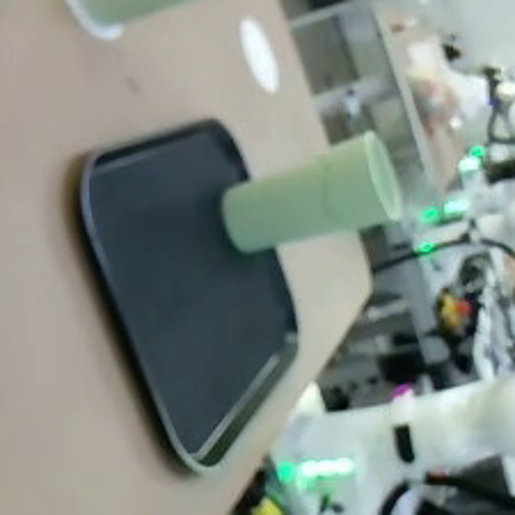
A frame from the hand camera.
Ignore everything else; how wide is the pale green cup near (x=344, y=191)? Tell me briefly. Something like 6.9 cm.
Measure the pale green cup near (x=344, y=191) for me, longest side. Tell me briefly. 17.2 cm end to end.
